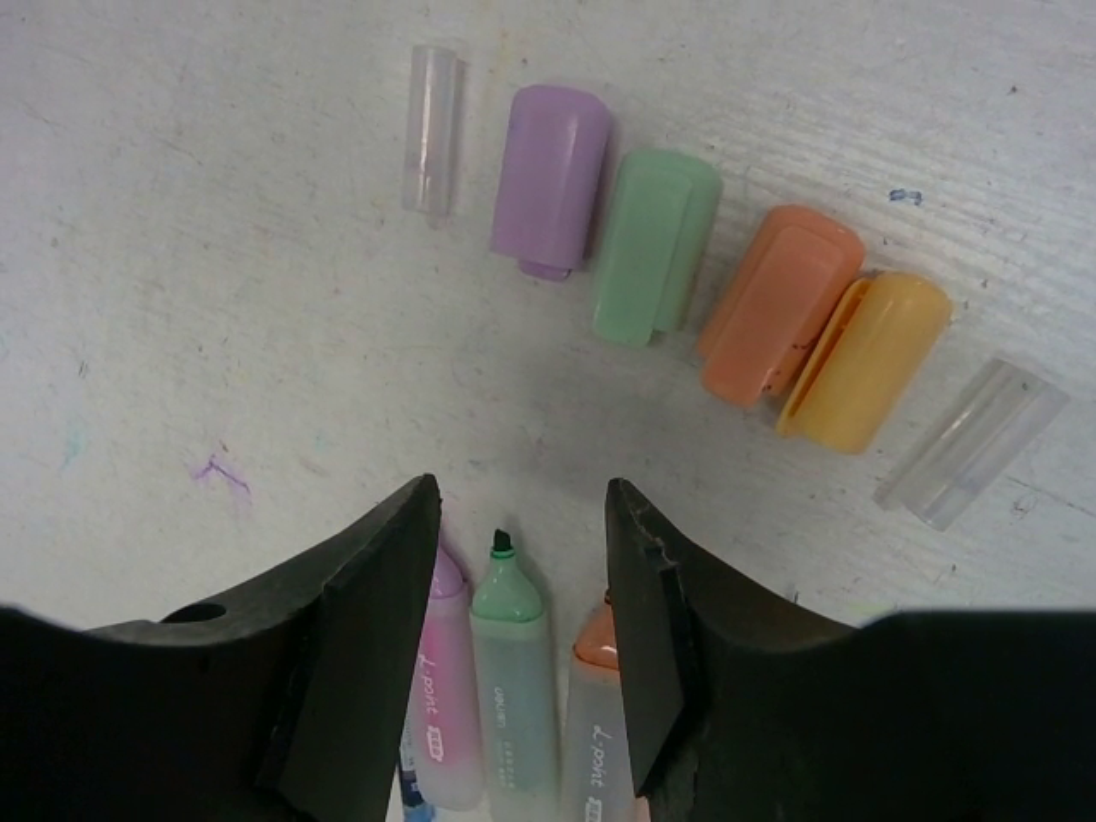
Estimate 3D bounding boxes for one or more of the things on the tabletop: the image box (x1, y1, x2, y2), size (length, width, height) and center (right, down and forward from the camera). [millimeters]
- yellow marker cap: [777, 272, 952, 454]; [41, 20, 20]; [70, -11, 151] mm

